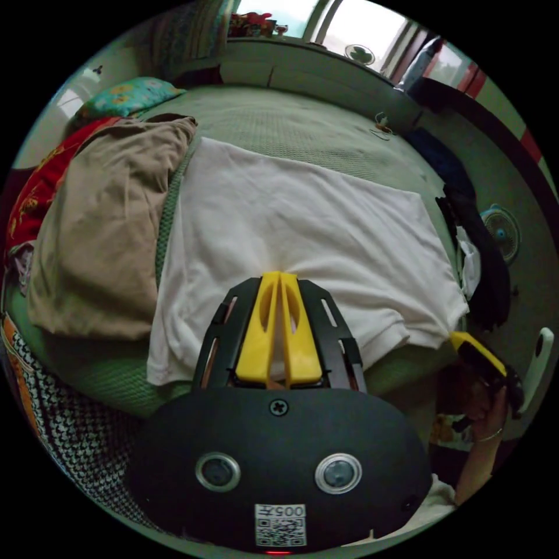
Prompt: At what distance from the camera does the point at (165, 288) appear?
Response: around 13.8 cm

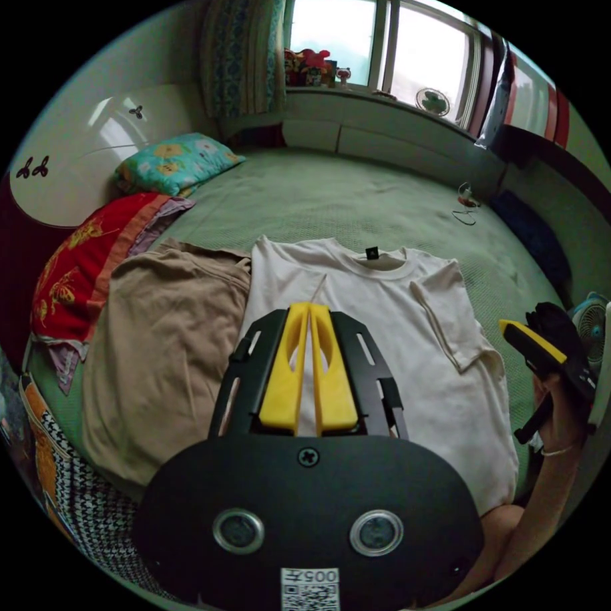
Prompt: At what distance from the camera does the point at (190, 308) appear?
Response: around 23.2 cm

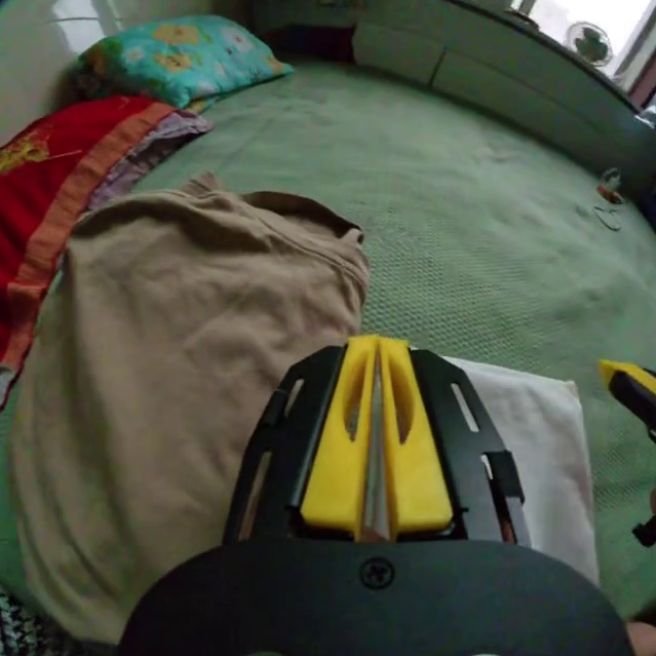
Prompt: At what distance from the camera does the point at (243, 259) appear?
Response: around 22.8 cm

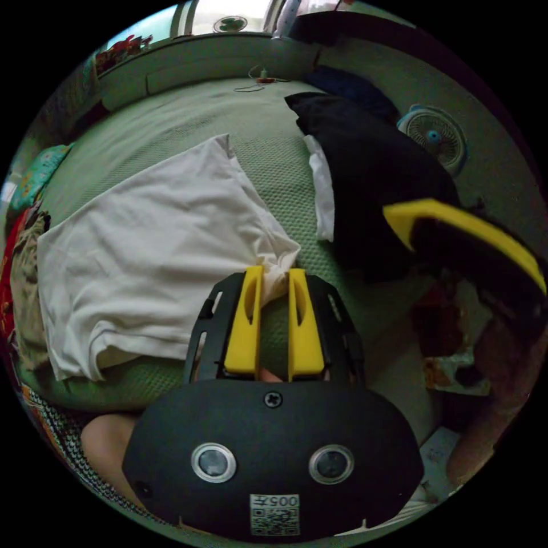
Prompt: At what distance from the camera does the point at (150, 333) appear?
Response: around 16.1 cm

